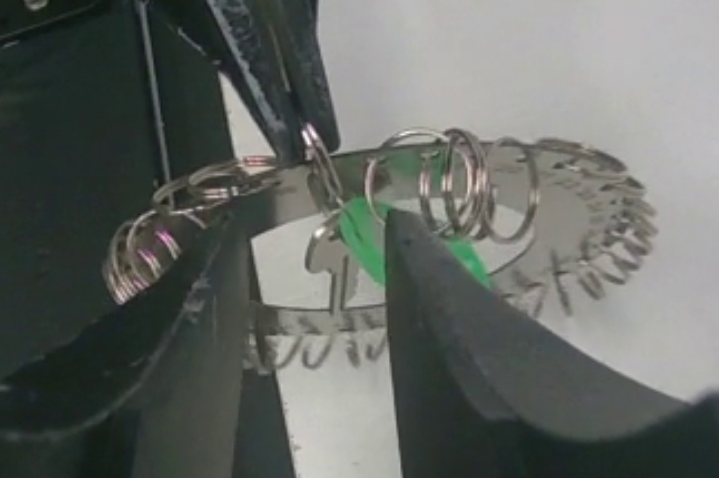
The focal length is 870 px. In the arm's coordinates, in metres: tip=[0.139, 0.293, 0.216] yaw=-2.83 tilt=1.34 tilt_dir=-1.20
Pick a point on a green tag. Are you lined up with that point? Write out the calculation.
Green tag: pixel (361, 234)
Spot straight below the gripper: (441, 407)
Offset right in the picture ≈ 0.003 m
Offset up in the picture ≈ 0.010 m
Picture right, in the arm's axes = (cos(yaw), sin(yaw)) = (cos(-2.83), sin(-2.83)) = (-0.952, -0.307)
Picture up, in the arm's axes = (-sin(yaw), cos(yaw)) = (0.307, -0.952)
Move = offset right * picture right + offset up * picture up = 0.003 * (-0.952, -0.307) + 0.010 * (0.307, -0.952) = (0.000, -0.010) m
Target = tip + move = (0.139, 0.293) + (0.000, -0.010) = (0.139, 0.283) m
Length of the move = sqrt(0.000^2 + (-0.010)^2) = 0.010 m
Lined up (within 0.02 m)? 0.010 < 0.02, so yes
